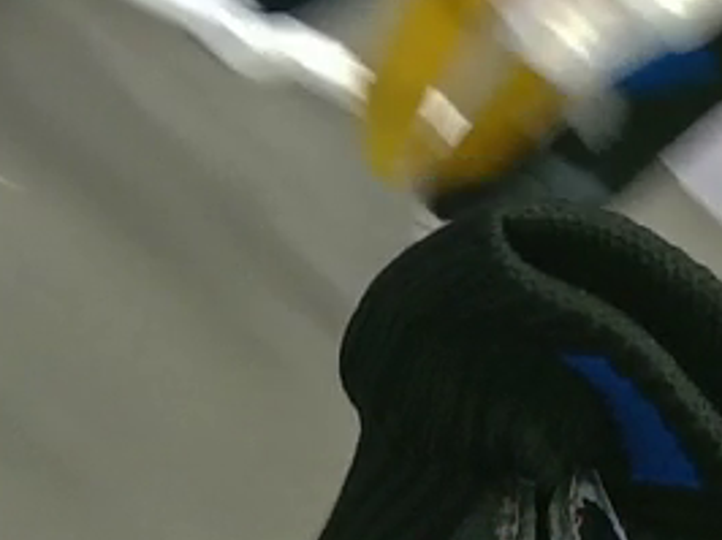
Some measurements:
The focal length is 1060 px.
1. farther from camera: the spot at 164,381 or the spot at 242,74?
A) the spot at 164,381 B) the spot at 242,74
B
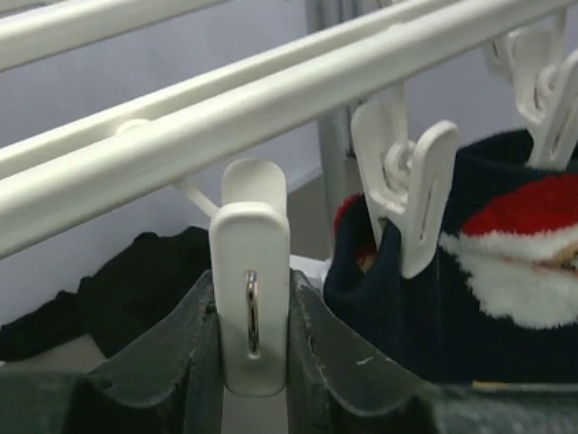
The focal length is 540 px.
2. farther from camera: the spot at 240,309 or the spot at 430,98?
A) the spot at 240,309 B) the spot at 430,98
B
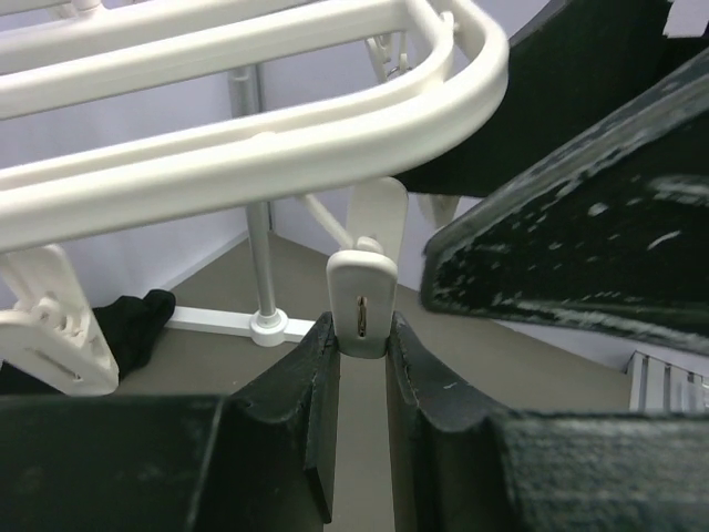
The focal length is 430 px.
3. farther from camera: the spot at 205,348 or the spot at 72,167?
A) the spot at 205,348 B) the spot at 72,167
A
